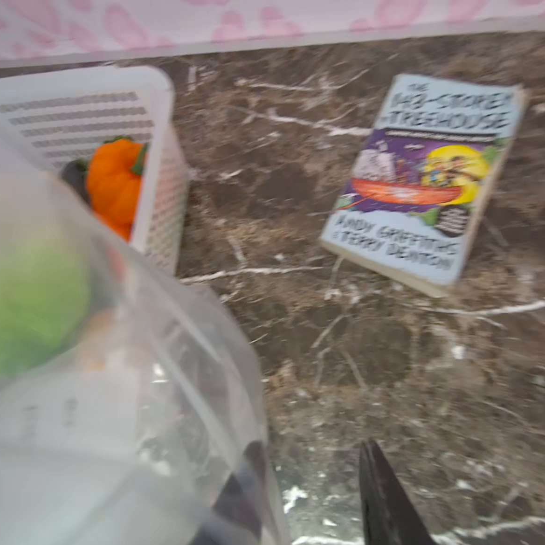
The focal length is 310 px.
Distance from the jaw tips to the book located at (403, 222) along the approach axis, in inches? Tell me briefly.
Looks like 8.8 inches.
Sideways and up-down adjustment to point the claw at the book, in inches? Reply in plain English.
3.5 inches right and 0.0 inches up to line up with the book.
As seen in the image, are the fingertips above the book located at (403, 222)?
No.
